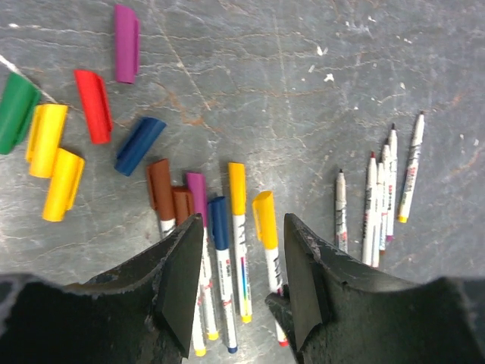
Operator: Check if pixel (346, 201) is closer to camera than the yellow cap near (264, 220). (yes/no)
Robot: no
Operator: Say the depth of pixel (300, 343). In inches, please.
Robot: Approximately 4.1 in.
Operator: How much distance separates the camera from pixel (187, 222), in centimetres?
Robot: The camera is 13.0 cm from pixel (187, 222).
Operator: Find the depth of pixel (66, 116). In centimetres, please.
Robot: That's 17.1 cm.
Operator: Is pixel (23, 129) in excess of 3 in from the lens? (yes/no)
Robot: yes
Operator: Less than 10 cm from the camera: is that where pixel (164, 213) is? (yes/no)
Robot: no
